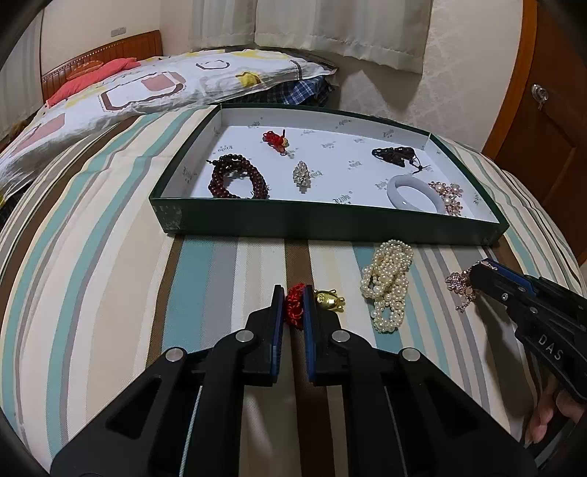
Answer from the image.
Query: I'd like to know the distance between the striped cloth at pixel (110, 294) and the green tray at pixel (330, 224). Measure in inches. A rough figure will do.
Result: 6
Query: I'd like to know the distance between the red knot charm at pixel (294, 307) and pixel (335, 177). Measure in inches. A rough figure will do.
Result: 6
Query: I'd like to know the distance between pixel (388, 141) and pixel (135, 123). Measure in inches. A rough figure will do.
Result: 18
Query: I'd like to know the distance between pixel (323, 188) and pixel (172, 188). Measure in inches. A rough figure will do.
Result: 5
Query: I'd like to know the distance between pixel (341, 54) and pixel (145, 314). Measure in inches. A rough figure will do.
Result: 41
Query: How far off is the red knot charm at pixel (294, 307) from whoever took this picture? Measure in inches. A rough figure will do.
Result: 5
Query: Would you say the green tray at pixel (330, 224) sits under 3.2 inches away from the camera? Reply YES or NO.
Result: NO
